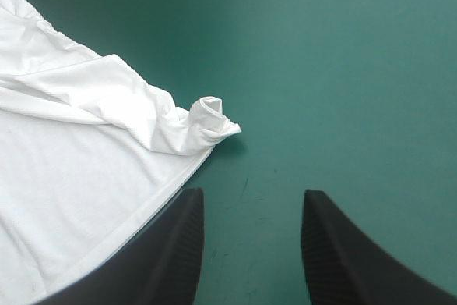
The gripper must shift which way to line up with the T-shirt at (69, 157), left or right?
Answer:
left
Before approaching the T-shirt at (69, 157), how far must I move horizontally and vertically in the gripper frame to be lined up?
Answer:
left by 225 mm; down by 147 mm
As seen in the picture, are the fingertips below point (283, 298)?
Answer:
no
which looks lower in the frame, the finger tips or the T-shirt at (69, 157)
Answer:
the finger tips
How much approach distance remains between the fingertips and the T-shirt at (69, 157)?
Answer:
329 mm
